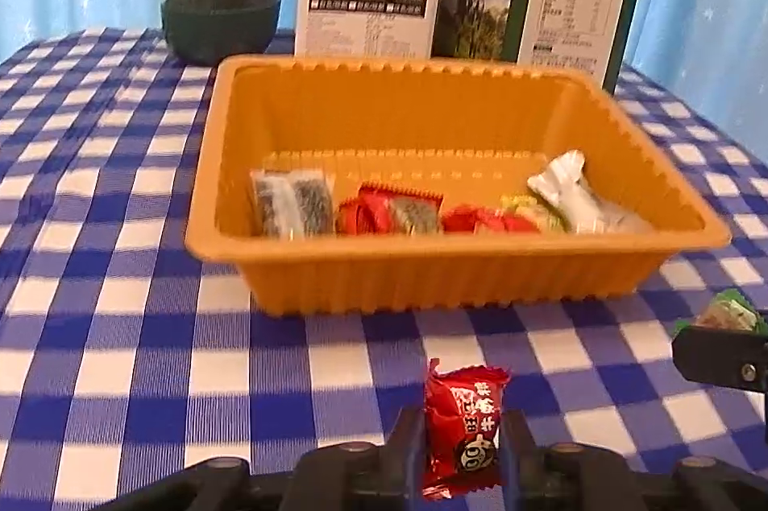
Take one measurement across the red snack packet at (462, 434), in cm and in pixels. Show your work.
Physical span ≈ 3.5 cm
Edge pixels: (457, 496), (468, 367)
Span in pixels = √((468 − 457)² + (496 − 367)²) = 129 px
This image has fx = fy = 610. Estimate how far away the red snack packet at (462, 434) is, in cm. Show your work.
Distance from the camera = focal length × physical span ÷ span in pixels = 610 × 3.5 ÷ 129 = 16.6 cm
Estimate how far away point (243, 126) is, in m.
0.359
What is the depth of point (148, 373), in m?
0.248
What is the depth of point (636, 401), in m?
0.289
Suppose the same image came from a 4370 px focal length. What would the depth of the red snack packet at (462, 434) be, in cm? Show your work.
Distance from the camera = focal length × physical span ÷ span in pixels = 4370 × 3.5 ÷ 129 = 118.6 cm
